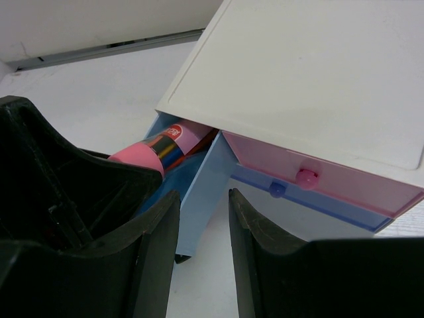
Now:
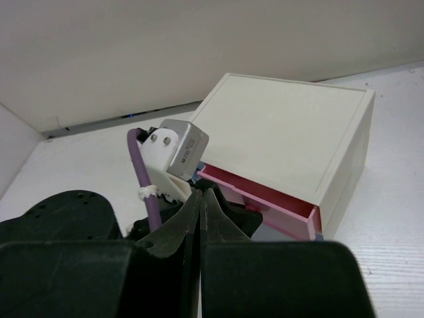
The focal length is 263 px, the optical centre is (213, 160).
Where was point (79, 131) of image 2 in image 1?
[52, 63]
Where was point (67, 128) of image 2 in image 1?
[40, 59]
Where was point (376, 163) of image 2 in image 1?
out of view
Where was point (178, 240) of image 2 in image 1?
on the gripper
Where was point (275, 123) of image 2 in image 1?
[316, 58]
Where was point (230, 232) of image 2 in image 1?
on the gripper
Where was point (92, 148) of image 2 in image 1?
[68, 85]
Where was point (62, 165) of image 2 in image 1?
hidden
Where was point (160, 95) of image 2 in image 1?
[150, 18]
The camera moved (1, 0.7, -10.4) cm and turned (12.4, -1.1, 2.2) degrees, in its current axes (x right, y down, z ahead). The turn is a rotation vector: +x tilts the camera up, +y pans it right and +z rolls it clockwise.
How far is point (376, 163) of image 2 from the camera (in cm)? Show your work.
Same point in image 1: out of view, so can't triangulate
Depth ≈ 42.8 cm
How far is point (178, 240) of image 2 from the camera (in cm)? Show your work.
Same point in image 1: it moves with the camera, so can't triangulate
Depth ≈ 7.8 cm
